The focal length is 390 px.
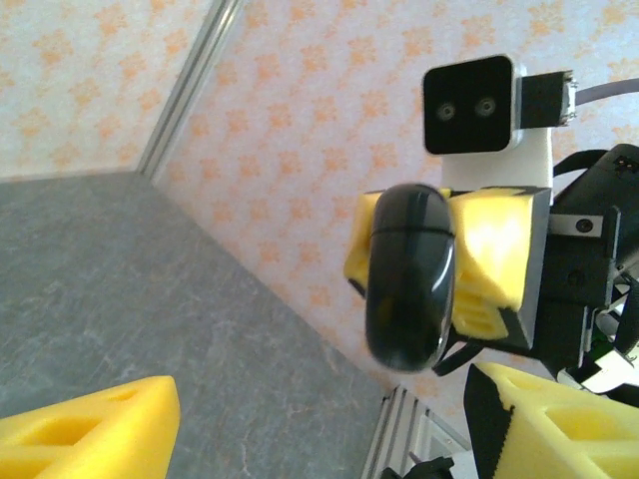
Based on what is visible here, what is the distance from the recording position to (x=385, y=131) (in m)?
0.706

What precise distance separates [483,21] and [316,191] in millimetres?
399

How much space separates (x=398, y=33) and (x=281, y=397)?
2.059ft

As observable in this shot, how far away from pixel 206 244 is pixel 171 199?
0.181 metres

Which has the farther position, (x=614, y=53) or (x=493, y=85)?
(x=614, y=53)

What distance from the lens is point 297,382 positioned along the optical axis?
0.646 metres

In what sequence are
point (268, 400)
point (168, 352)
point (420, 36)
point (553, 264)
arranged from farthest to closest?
point (420, 36)
point (268, 400)
point (168, 352)
point (553, 264)

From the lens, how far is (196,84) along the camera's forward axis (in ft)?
2.606

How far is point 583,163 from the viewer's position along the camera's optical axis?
0.261 metres

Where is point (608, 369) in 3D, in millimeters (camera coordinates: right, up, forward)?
(186, -82, 246)

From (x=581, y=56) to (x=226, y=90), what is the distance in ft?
2.029

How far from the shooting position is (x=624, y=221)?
208mm

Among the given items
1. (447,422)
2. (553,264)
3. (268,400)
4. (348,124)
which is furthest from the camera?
(447,422)

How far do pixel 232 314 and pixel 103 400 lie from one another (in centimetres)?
62.0

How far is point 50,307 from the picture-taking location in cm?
49.5

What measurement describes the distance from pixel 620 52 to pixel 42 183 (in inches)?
36.55

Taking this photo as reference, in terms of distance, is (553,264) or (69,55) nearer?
(553,264)

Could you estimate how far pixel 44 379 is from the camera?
0.427 metres

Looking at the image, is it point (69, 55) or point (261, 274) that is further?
point (261, 274)

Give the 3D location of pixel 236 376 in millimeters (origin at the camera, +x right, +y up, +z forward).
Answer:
(-117, -203, 583)

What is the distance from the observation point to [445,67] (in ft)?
0.592

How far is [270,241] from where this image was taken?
843mm

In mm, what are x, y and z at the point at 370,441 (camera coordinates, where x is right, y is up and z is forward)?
(93, -331, 642)
